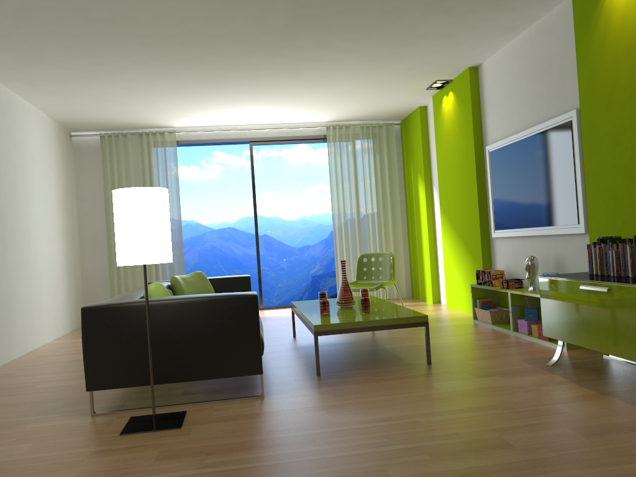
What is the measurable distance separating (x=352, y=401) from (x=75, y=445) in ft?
4.70

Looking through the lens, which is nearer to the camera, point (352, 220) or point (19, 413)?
point (19, 413)

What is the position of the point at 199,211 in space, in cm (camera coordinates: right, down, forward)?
(-296, -68, 1376)

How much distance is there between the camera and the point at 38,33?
13.8 ft

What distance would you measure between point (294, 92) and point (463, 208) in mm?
2320

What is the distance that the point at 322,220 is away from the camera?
14156 mm

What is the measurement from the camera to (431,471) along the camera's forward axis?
2.09 metres

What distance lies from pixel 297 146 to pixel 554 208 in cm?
1024

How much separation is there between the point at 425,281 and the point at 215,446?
5.41 m

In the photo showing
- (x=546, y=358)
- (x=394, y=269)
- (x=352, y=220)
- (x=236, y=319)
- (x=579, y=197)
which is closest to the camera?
(x=236, y=319)

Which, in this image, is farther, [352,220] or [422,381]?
[352,220]

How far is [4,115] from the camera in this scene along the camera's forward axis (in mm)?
5333

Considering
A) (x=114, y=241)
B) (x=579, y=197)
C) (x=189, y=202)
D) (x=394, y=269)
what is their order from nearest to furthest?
(x=579, y=197) → (x=394, y=269) → (x=114, y=241) → (x=189, y=202)

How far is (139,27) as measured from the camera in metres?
4.20

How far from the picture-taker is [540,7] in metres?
4.34

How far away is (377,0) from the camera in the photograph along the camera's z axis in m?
4.02

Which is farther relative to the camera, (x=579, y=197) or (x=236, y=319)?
(x=579, y=197)

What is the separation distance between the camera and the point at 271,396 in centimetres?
330

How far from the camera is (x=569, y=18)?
419cm

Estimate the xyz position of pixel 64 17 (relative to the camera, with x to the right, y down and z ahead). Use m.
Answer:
(-1.82, -1.59, 3.96)

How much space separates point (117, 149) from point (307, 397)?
5.53 metres

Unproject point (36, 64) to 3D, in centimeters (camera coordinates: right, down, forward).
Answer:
(-248, -153, 486)

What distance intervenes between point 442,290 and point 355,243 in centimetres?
147
